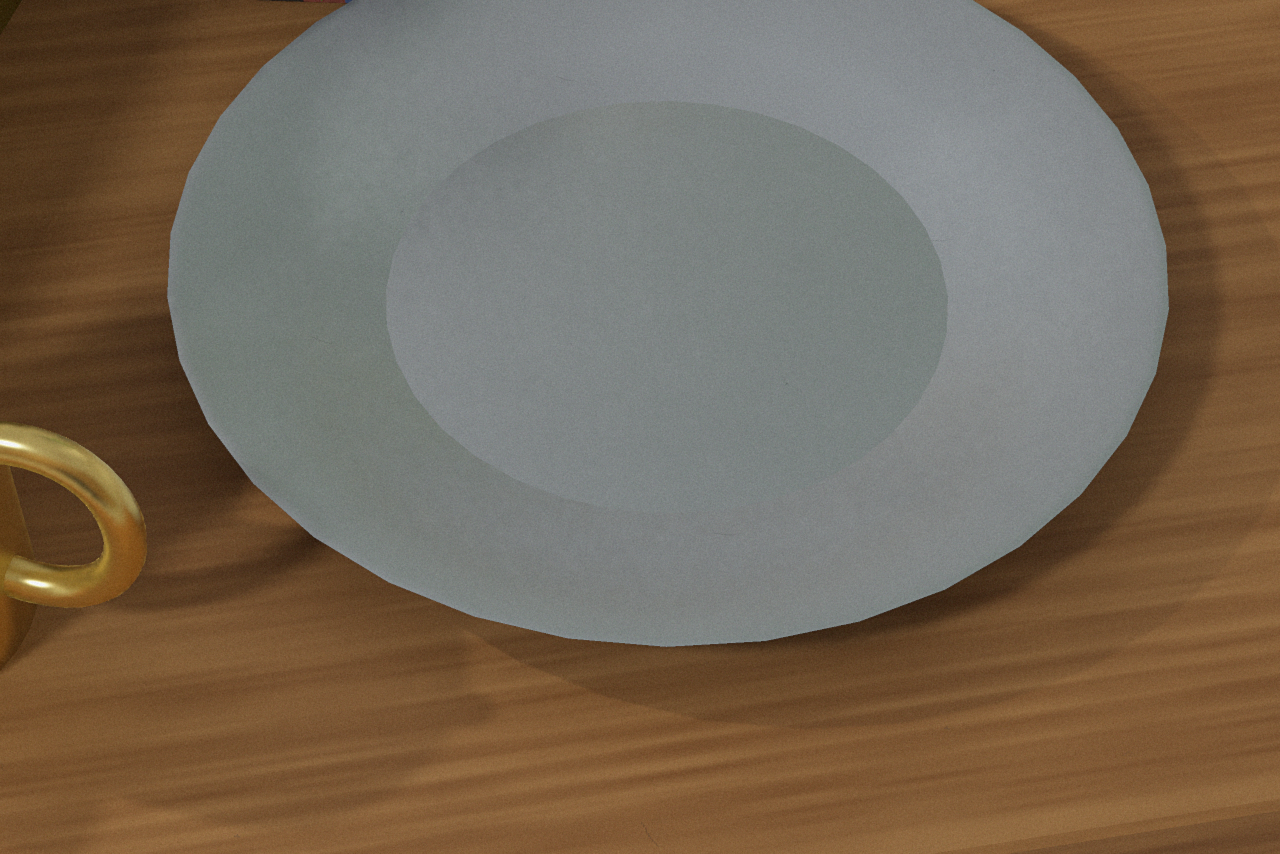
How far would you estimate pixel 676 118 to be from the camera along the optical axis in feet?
2.473

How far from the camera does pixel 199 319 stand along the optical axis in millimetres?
676

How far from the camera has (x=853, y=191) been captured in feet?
2.412

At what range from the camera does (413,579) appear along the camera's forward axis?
621 millimetres

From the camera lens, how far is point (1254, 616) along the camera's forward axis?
0.646 meters

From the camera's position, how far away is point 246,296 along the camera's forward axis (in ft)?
2.261

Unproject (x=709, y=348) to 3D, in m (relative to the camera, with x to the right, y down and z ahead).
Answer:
(0.018, -0.021, 0.696)

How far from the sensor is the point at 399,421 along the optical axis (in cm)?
67.6

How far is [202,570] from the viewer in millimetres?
652

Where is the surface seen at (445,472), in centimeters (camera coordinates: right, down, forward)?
(-4.9, 1.2, 66.4)

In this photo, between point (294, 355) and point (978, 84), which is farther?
point (978, 84)

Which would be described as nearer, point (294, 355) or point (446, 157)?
point (294, 355)

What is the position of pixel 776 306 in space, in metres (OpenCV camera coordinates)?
(0.037, -0.033, 0.706)

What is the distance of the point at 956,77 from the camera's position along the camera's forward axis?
74.7cm

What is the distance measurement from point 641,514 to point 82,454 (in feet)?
0.485

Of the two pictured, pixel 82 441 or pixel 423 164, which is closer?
pixel 82 441

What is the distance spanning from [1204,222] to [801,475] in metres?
0.151

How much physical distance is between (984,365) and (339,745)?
0.198m

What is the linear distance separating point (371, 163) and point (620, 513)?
14.0cm

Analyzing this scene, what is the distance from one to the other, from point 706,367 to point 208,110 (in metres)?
0.176

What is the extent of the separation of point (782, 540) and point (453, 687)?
0.089 m
